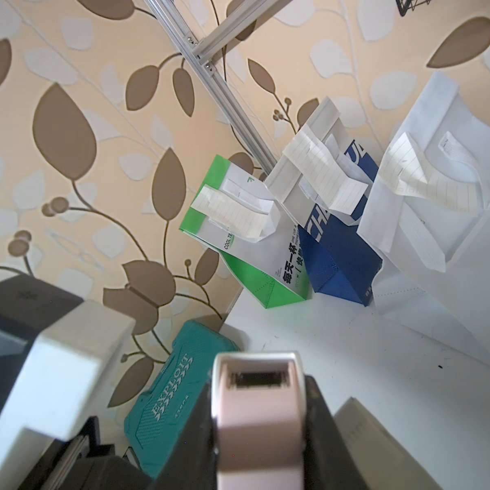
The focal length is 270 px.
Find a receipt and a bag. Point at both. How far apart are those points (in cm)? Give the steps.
Receipt: pixel (409, 176), depth ≈ 30.1 cm
Bag: pixel (456, 286), depth ≈ 29.2 cm
Gap in the image plane ≈ 12.0 cm
Depth gap = 30.1 − 29.2 = 0.9 cm
Total distance = √(gap in the image plane² + depth gap²) = √(12.0² + 0.9²) = 12.0 cm
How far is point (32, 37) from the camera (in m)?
0.472
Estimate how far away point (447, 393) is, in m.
0.339
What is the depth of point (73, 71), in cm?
51.2
